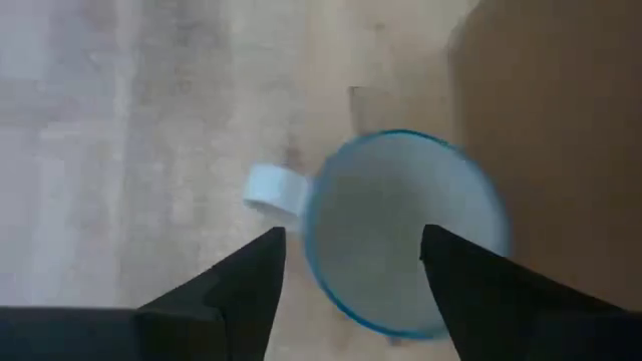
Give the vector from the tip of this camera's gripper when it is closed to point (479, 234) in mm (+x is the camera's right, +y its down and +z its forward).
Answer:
(63, 6, 42)

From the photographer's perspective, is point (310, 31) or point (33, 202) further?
point (310, 31)

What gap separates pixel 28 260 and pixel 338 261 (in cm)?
21.3

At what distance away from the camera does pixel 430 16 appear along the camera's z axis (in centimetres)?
29.8

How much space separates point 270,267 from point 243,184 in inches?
6.41

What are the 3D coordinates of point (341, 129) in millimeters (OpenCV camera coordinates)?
(16, -42, 259)

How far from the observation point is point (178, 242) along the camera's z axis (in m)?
0.224

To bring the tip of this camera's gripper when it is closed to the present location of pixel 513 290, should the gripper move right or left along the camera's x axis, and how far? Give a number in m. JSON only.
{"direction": "right", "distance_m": 0.027}

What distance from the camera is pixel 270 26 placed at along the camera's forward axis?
278mm

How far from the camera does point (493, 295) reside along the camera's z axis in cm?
6.9

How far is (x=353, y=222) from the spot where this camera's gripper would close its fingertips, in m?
0.041

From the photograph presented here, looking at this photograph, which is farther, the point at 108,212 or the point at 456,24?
the point at 456,24

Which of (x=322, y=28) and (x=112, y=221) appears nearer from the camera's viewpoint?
(x=112, y=221)

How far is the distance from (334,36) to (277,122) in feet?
0.316

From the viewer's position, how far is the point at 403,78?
278mm

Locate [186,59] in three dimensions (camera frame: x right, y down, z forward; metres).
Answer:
(-0.110, -0.099, 0.262)

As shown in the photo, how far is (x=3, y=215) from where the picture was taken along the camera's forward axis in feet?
0.715

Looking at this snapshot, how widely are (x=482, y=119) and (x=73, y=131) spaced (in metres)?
0.299

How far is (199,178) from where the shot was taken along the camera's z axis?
0.237 meters

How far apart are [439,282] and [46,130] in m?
0.284

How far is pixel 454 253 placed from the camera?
8.4cm

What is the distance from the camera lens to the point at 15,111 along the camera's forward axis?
237 mm

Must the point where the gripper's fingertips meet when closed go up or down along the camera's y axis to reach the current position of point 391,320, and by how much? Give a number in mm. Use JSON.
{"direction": "down", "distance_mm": 42}

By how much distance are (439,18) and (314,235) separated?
0.260 meters

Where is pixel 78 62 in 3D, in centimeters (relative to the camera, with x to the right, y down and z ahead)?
(-19.1, -9.4, 25.2)
